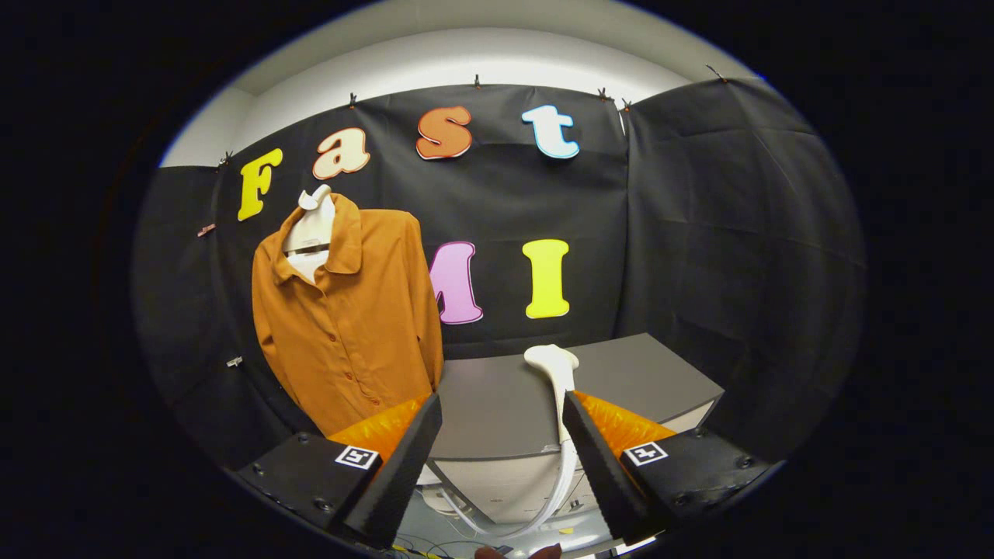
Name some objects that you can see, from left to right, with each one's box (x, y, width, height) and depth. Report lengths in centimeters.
1. black curtain: [216, 85, 411, 274], 81.5 cm
2. brown shirt: [252, 193, 191, 243], 41.5 cm
3. white clothes hanger: [283, 184, 52, 71], 37.9 cm
4. yellow letter: [313, 127, 57, 53], 64.6 cm
5. orange letter: [415, 106, 57, 54], 70.4 cm
6. purple letter: [429, 241, 54, 84], 87.1 cm
7. white garment steamer: [441, 345, 138, 193], 44.8 cm
8. blue letter: [522, 105, 58, 53], 74.3 cm
9. yellow letter: [523, 239, 46, 79], 90.3 cm

